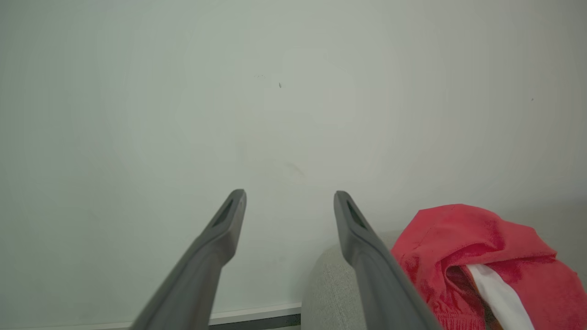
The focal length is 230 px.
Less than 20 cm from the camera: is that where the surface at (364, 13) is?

no

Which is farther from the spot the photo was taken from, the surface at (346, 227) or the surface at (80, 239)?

the surface at (80, 239)

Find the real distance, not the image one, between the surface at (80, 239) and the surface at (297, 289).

50.0 cm

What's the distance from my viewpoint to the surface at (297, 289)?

56.2 cm

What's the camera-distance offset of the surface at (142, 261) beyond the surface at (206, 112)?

8.5 cm

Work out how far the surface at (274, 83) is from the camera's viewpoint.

40.1 cm

